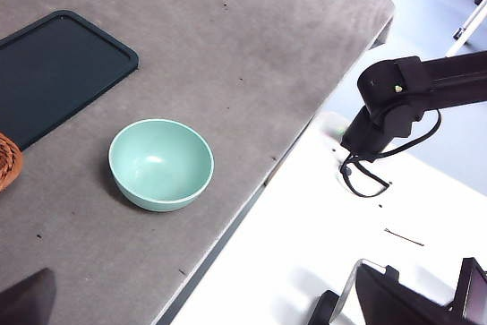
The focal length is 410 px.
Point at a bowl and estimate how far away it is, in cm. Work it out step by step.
Location: (161, 163)
Edge pixels: (110, 165), (213, 165)
Size in the image = 213 − 110 = 103 px
Physical size ≈ 12.1 cm
Distance = focal length × physical size / size in the image = 410 × 12.1 / 103 = 48.2 cm
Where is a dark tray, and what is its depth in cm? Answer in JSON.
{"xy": [32, 80], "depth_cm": 55.5}
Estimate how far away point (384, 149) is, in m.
0.591
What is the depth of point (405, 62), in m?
0.493
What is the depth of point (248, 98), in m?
0.633
